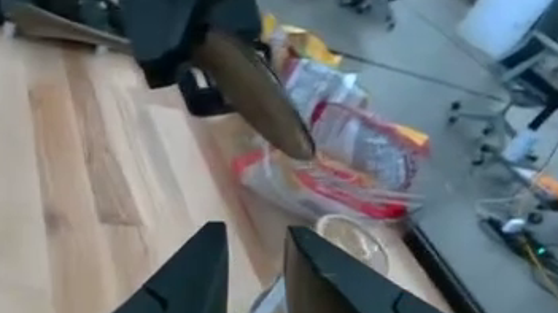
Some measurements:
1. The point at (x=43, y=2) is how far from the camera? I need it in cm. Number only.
56
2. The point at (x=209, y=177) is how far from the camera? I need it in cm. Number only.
52
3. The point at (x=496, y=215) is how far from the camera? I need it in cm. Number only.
318
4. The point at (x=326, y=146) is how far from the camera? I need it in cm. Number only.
49
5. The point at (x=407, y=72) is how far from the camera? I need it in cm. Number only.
460
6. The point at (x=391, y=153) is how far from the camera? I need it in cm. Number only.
48
